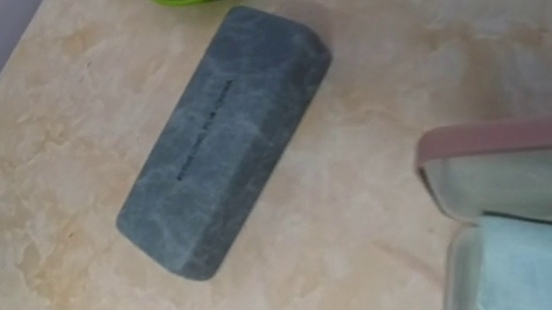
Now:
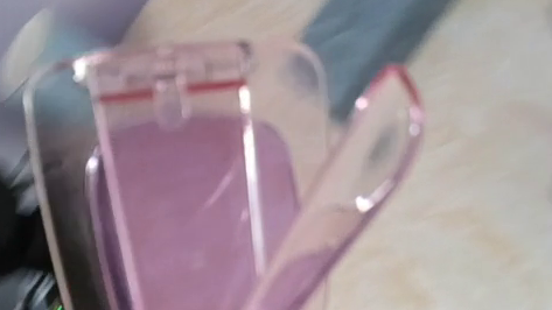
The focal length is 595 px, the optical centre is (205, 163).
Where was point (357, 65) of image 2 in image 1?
[199, 220]
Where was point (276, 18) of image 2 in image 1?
[104, 152]
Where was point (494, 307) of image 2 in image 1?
out of view
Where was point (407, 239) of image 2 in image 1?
out of view
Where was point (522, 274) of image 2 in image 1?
out of view
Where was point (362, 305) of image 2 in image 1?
out of view
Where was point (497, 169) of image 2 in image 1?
out of view
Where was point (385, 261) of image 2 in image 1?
out of view
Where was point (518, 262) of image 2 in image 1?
out of view
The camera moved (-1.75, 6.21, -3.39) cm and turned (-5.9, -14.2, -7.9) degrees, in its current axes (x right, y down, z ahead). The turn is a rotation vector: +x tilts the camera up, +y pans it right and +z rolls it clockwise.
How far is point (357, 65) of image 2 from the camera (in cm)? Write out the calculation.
Match in image 1: (199, 220)
Lens distortion: small
Corrected for the turn = (199, 220) rotated by (5.9, 14.2, 7.9) degrees = (345, 168)
Parallax in y = 168 - 65 = 103 px
Pixels from centre = 168 - 163 = 5 px
Depth = (focal length * move down - pixels from centre * move ahead) / parallax = (595 * 6.21 - 5 * (-3.39)) / 103 = (3694.95 - (-16.95)) / 103 = 3711.9 / 103 = 36.0 cm
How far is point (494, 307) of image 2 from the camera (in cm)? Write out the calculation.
Match in image 1: out of view, so can't triangulate
Depth ≈ 27.9 cm
